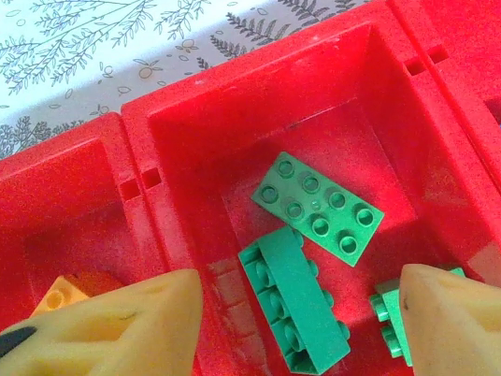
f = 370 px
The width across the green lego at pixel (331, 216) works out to 1.2 inches.
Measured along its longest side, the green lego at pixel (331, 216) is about 2.4 inches.
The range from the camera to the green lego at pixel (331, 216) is 7.3 inches.
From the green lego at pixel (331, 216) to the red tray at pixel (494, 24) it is 5.6 inches.
